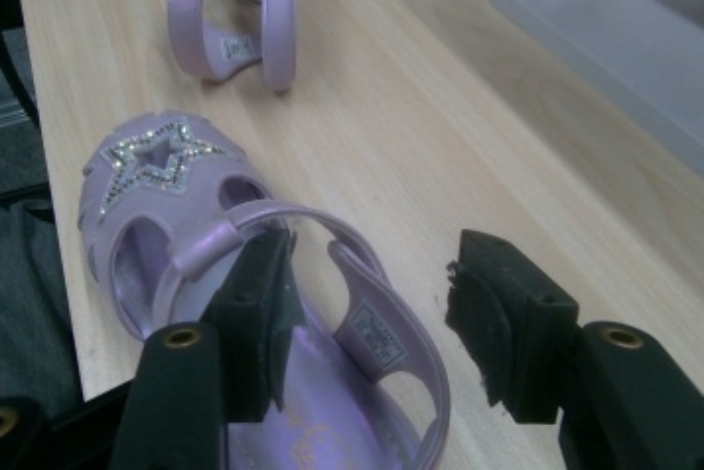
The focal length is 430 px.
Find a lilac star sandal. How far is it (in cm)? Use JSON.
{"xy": [213, 50], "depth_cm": 22.8}
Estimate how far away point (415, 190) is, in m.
0.20
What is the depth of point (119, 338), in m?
0.16
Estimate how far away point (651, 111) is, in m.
0.22
